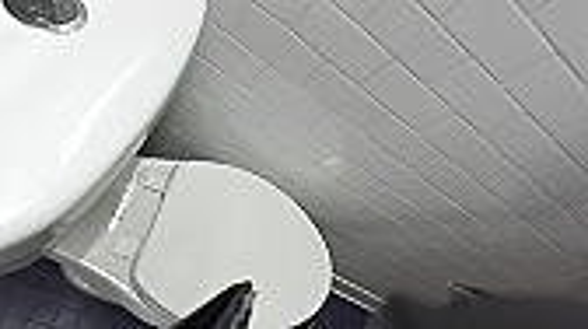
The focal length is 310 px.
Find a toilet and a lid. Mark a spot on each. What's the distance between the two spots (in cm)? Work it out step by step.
Toilet: pixel (190, 229), depth ≈ 66.5 cm
Lid: pixel (232, 236), depth ≈ 70.9 cm
Offset across the image ≈ 8.4 cm
Depth offset = 70.9 − 66.5 = 4.4 cm
Total distance = √(offset across the image² + depth offset²) = √(8.4² + 4.4²) = 9.5 cm
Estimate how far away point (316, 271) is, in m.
0.76
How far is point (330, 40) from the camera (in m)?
0.50
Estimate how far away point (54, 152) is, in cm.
21.9
